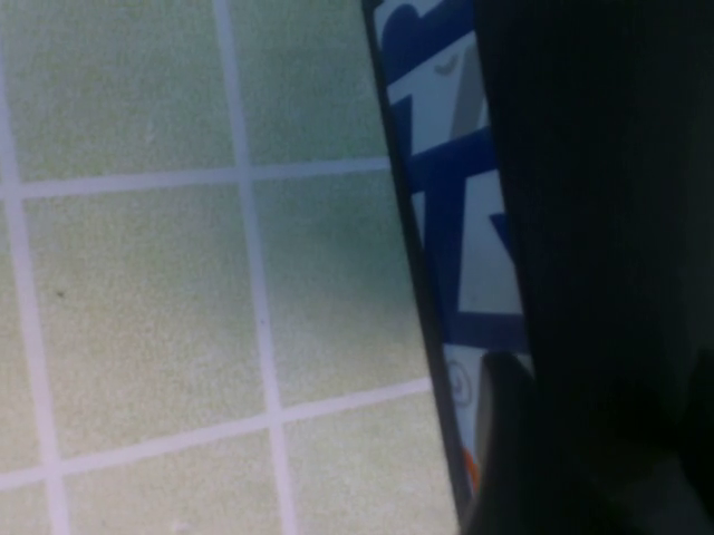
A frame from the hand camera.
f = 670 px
distance camera point <215, 236>
(A) 0.273 m
(B) 0.576 m
(C) 0.129 m
Answer:
(C) 0.129 m
Does point <214, 411> lie beyond 0.06 m of the camera?
(A) Yes
(B) No
Answer:
(A) Yes
distance camera point <455, 38>
(A) 0.077 m
(B) 0.121 m
Answer:
(B) 0.121 m
What distance is point <210, 405> from the camera at?
(A) 0.129 m
(B) 0.218 m
Answer:
(A) 0.129 m
Say the depth of point <414, 310>.
(A) 0.146 m
(B) 0.085 m
Answer:
(A) 0.146 m
